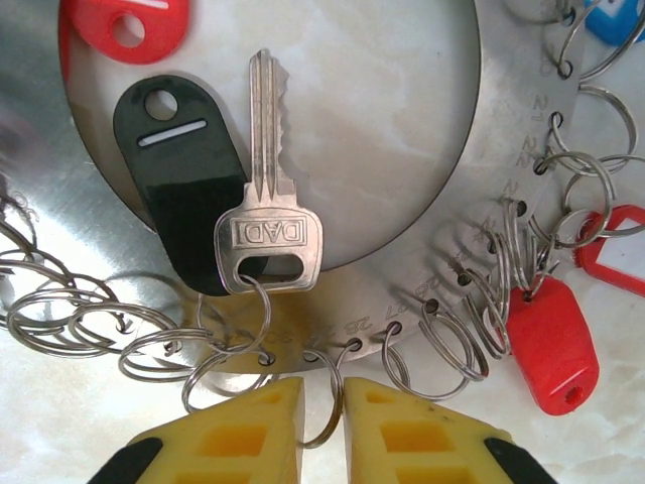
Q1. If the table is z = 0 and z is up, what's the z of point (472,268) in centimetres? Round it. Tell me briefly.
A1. Its height is 0 cm.

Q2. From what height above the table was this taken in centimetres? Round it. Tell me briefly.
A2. The camera is at 9 cm.

